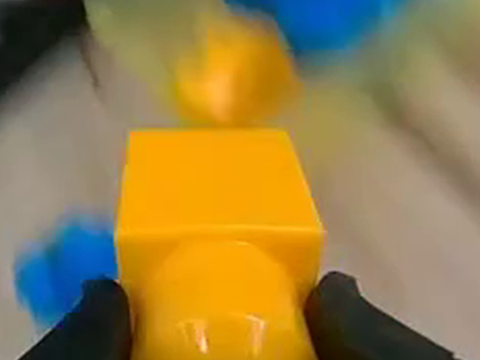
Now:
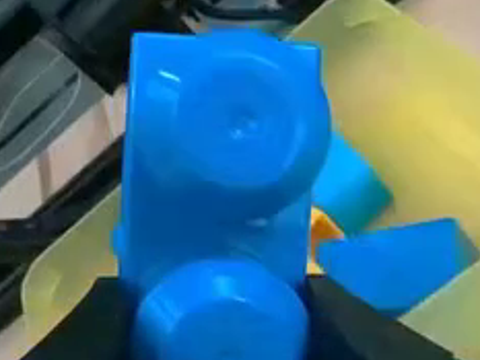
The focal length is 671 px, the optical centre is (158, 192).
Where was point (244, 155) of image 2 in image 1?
moved
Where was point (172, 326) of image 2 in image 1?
moved
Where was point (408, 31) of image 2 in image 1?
out of view
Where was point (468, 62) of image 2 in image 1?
out of view
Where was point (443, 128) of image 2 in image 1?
out of view
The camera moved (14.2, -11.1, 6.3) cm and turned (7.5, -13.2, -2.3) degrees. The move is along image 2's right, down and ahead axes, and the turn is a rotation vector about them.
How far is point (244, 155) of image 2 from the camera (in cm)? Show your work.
In image 1: it moved, so can't triangulate
Depth ≈ 9.0 cm
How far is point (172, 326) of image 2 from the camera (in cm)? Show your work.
In image 1: it moved, so can't triangulate
Depth ≈ 8.8 cm
